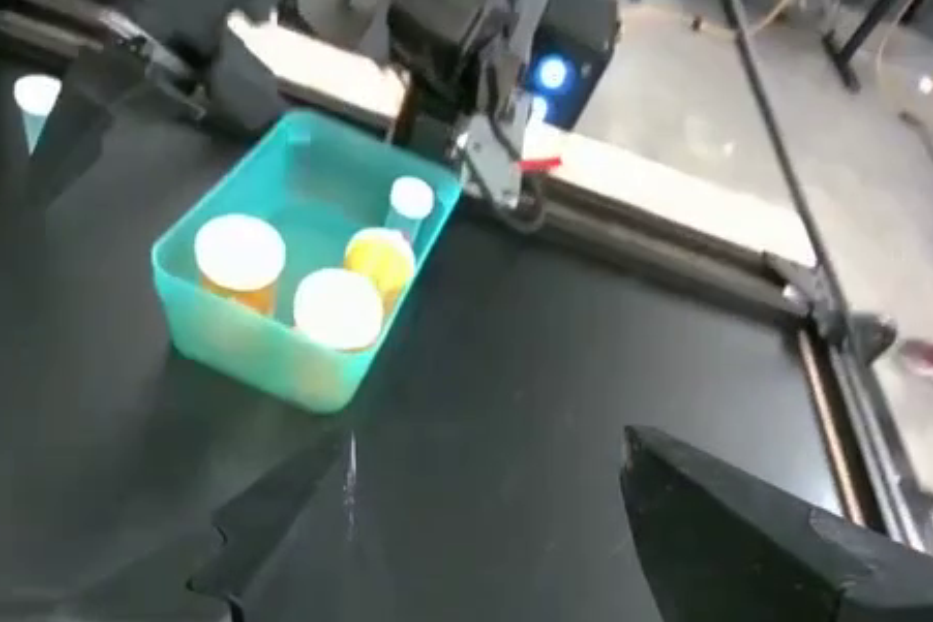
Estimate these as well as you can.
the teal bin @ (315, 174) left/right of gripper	left
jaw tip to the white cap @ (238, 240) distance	28 cm
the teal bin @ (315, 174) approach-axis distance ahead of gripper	39 cm
